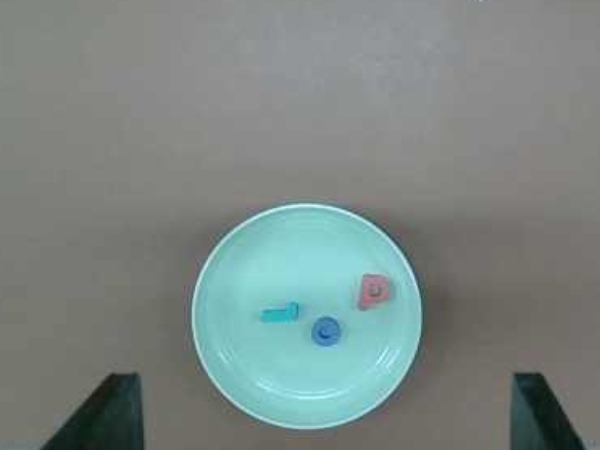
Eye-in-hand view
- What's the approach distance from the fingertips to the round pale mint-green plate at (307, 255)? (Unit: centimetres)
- Approx. 38.9 cm.
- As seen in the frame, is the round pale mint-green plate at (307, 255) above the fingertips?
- Yes.
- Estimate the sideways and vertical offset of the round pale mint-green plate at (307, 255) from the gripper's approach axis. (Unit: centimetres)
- Left: 4.4 cm and down: 6.6 cm.
